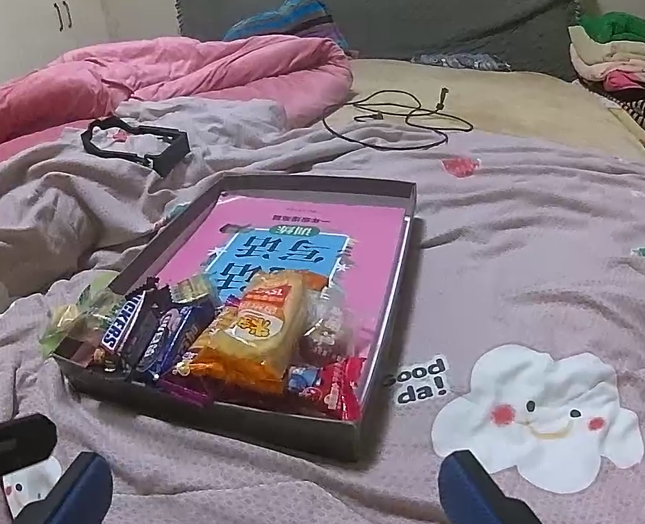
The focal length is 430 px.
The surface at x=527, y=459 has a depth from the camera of 20.6 centimeters.
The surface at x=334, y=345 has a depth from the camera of 25.3 centimeters.
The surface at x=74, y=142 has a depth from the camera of 53.7 centimeters.
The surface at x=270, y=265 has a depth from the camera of 37.8 centimeters.
